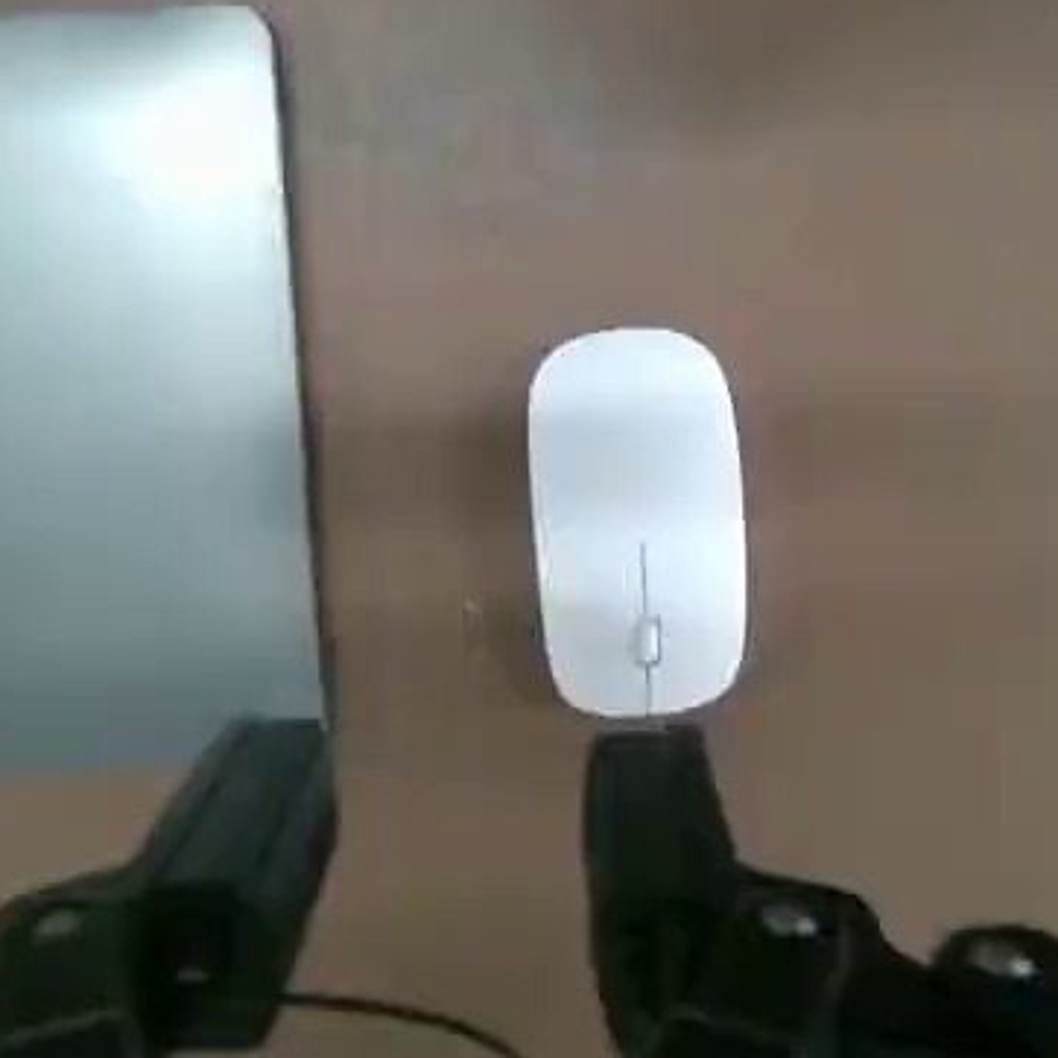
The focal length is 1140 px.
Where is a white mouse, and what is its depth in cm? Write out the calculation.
Location: (635, 469)
Edge pixels: (536, 527), (743, 516)
Size in the image = √((743 - 536)² + (527 - 516)²) = 207 px
Actual size ≈ 5.9 cm
Distance from the camera = focal length × actual size / size in the image = 1140 × 5.9 / 207 = 32.5 cm
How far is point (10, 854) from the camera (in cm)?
33.7
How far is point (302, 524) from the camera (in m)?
0.320
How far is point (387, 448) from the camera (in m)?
0.325
